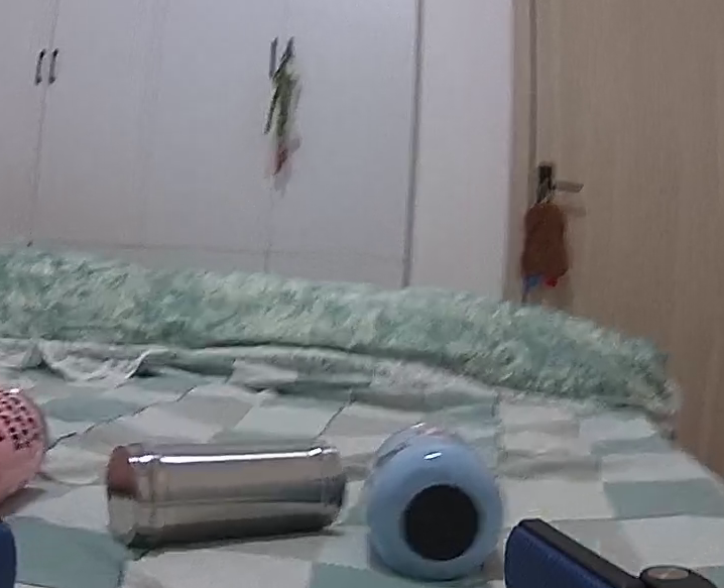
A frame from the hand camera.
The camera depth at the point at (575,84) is 2.2 meters.
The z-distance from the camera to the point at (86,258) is 1.4 meters.
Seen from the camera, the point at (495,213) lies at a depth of 2.3 meters.
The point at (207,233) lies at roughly 2.3 meters from the camera.
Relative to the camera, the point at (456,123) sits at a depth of 2.3 meters.
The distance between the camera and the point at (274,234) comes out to 2.3 meters.
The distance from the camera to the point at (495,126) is 2.3 meters.
